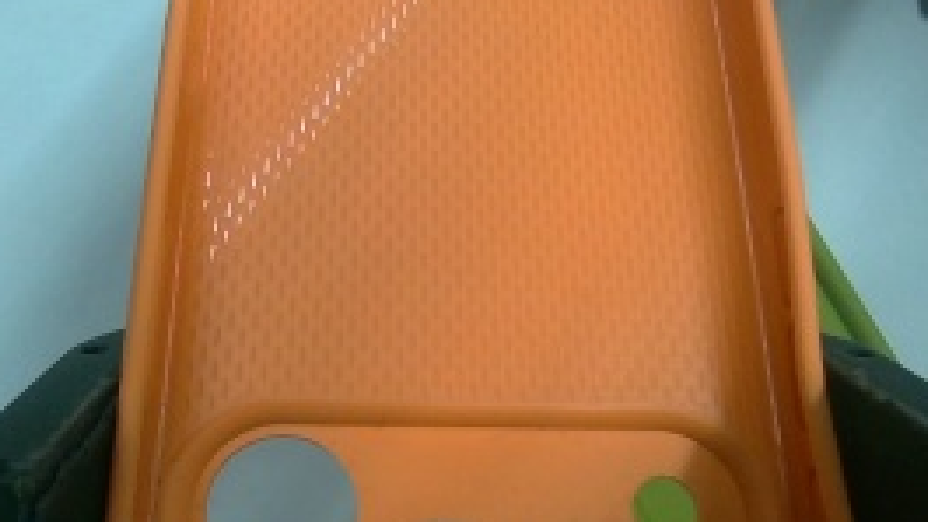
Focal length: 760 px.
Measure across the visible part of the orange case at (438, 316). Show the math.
Actual size ≈ 7.6 cm
Endpoints: (129, 315), (812, 318)
Size in pixels = sqrt((812 - 129)^2 + (318 - 315)^2) = 683 px
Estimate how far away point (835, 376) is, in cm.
8.2
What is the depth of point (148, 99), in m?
0.196
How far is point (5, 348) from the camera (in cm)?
17.5
